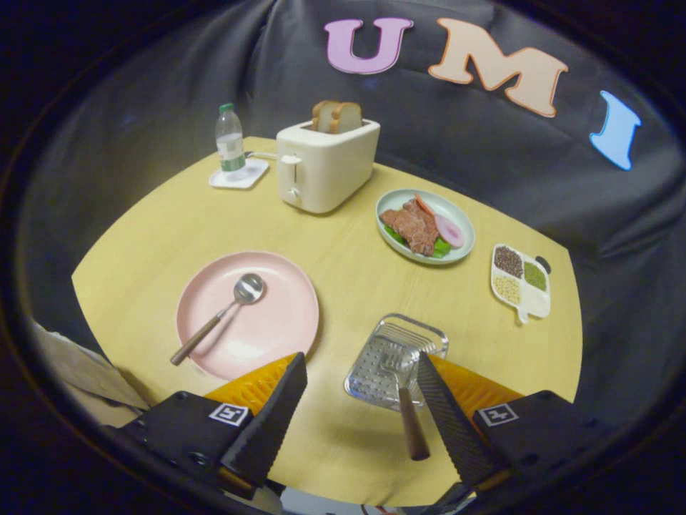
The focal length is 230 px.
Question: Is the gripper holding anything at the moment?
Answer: No, its jaws are open and it doesn't appear to be gripping anything.

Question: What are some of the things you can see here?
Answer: toaster with bread, bottle, plates, utensils, food, metal tray, wall letters

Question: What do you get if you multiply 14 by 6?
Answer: Multiplying 14 by 6 gives 84.

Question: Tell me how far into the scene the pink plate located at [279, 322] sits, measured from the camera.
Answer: 293 mm

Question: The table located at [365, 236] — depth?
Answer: 411 mm

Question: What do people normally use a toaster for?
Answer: browning slices of bread

